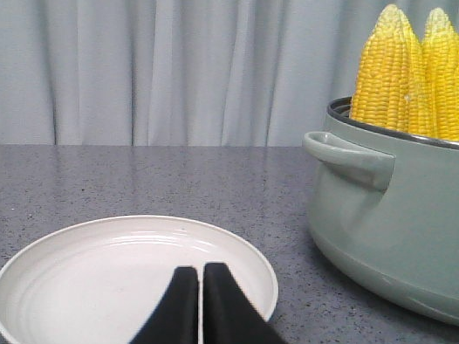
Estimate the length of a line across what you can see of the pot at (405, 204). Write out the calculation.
Physical size ≈ 11.9 cm
Edge pixels: (374, 292), (429, 138)
Apparent size = √((429 - 374)² + (292 - 138)²) = 164 px
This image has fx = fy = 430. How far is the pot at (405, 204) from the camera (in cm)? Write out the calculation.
Distance from the camera = focal length · physical size / apparent size = 430 · 11.9 / 164 = 31.2 cm
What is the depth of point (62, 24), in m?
0.696
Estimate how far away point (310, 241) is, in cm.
43.5
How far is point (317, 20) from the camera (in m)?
0.717
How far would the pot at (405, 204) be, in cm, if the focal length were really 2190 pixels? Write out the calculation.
Distance from the camera = focal length · physical size / apparent size = 2190 · 11.9 / 164 = 158.9 cm
